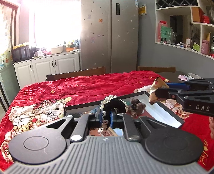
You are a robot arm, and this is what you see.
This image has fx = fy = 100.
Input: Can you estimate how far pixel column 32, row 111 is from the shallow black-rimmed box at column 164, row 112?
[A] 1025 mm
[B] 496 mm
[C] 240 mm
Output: B
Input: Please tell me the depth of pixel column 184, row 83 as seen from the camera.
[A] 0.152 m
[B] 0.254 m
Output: A
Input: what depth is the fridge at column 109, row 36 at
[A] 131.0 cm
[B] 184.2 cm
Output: A
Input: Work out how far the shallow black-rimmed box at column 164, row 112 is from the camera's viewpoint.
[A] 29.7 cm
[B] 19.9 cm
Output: A
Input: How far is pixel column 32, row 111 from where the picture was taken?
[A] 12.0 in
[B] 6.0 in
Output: A
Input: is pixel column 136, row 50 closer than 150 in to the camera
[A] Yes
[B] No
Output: A
